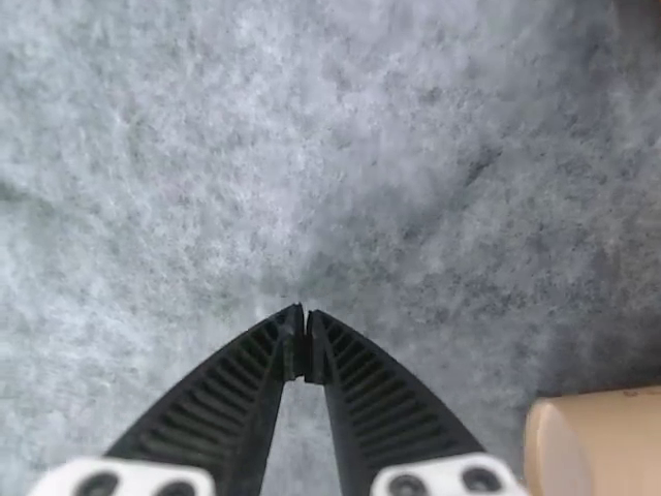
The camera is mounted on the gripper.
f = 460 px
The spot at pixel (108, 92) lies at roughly 11.9 cm from the camera.
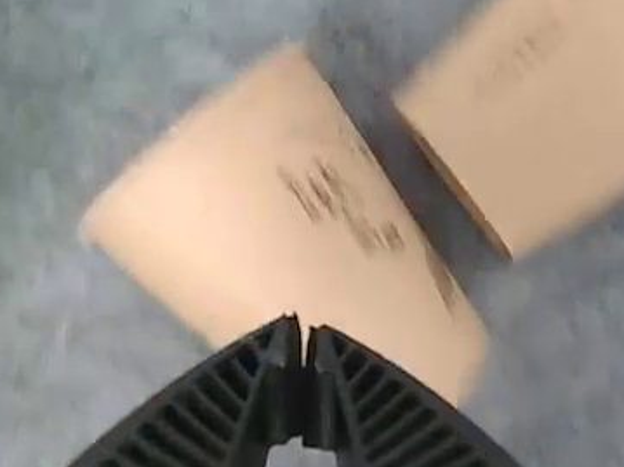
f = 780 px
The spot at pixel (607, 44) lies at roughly 18.4 cm from the camera.
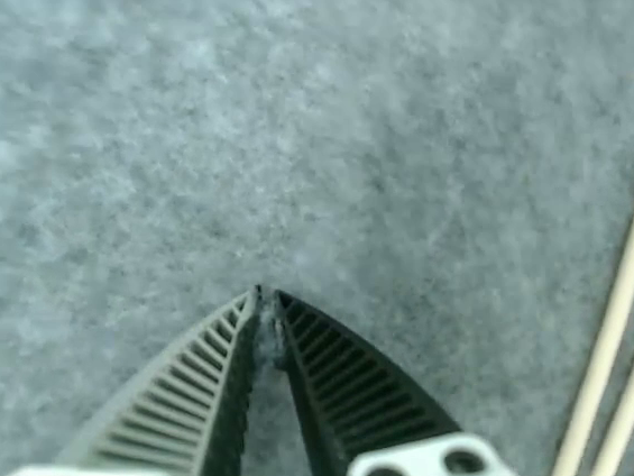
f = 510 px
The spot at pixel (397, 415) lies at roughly 8.7 cm from the camera.
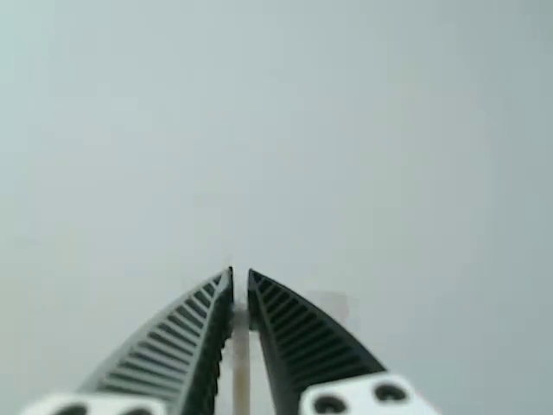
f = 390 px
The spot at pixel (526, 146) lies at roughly 55.2 cm from the camera.
